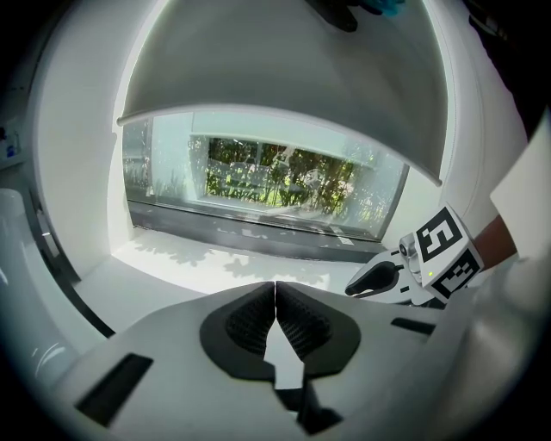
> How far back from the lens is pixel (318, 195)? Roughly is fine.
488mm.
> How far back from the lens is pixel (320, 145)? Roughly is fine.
416mm.
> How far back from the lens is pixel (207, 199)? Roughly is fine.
521mm.
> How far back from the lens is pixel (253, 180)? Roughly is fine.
487mm.
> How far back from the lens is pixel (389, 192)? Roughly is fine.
441mm.
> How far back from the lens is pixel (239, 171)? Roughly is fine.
476mm.
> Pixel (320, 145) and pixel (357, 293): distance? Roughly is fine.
459mm.
